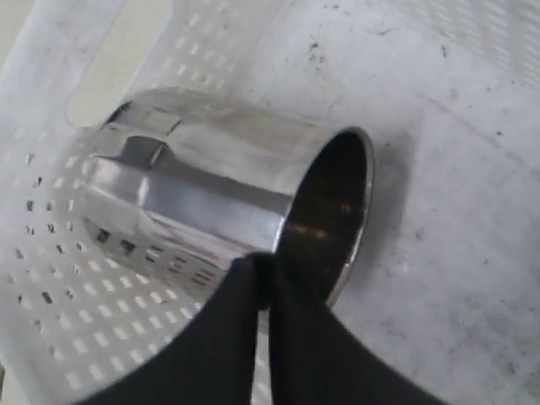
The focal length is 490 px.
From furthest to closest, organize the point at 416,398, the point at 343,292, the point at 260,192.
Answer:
the point at 343,292 → the point at 260,192 → the point at 416,398

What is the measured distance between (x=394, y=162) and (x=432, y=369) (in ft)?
0.224

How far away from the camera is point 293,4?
0.625 ft

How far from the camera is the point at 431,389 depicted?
16.7cm

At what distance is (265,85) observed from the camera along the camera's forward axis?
0.196 metres

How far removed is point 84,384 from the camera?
0.144 metres

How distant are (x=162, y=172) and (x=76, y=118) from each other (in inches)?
5.35

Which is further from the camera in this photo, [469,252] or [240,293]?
[469,252]

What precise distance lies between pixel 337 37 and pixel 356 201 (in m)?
0.061

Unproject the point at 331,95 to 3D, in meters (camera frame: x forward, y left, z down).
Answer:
(0.182, -0.023, -0.040)

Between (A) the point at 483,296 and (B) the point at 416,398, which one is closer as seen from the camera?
(B) the point at 416,398

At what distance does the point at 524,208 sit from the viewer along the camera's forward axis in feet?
0.503

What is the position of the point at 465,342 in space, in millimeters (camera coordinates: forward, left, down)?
(162, -61, 44)

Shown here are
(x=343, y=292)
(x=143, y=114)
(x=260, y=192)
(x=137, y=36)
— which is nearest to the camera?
(x=260, y=192)

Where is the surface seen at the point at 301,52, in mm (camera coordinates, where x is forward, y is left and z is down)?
(188, -12, -58)

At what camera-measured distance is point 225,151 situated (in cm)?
13.8

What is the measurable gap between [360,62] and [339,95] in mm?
14

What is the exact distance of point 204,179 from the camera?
0.450 ft

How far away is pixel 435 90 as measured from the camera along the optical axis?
0.165 metres

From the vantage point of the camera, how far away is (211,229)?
135 mm

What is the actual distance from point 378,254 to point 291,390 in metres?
0.111

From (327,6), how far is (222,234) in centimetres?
10.1
